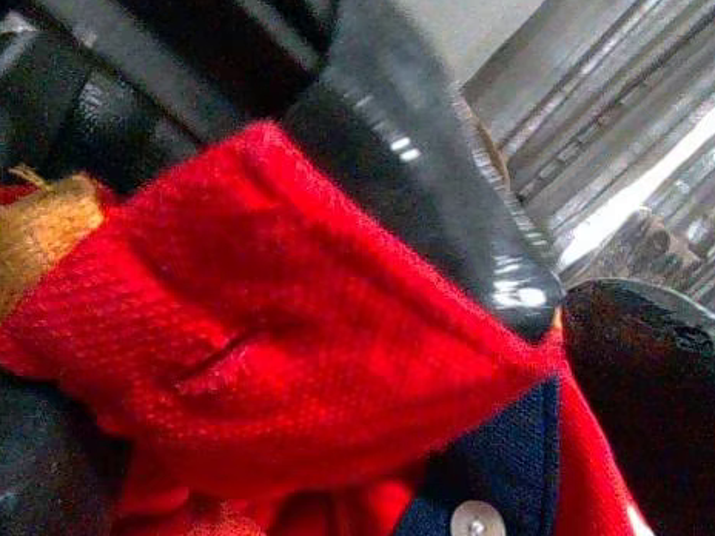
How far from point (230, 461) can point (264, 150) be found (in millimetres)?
36

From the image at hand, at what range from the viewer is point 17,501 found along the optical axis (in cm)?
5.9

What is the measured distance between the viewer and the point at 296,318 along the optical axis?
0.221 feet

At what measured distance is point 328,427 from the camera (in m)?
0.07

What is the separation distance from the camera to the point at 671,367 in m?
0.08

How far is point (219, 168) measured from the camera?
0.200 feet

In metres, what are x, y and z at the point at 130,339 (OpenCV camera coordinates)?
(-0.024, 0.008, 0.064)

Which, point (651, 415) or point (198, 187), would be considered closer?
point (198, 187)

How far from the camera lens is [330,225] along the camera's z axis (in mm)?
63

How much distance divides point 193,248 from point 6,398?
0.03 metres

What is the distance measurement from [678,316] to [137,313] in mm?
65

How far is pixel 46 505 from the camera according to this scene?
62 mm

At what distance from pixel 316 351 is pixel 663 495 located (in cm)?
5.0

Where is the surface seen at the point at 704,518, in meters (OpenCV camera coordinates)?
(0.040, 0.029, 0.076)

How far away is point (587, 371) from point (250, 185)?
57mm

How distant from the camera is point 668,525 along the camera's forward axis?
82mm

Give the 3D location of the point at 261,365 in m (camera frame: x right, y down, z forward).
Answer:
(-0.010, 0.011, 0.067)

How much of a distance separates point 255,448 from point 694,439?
0.169ft

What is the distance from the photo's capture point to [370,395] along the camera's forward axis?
7.0 centimetres

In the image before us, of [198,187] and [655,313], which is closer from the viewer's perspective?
[198,187]
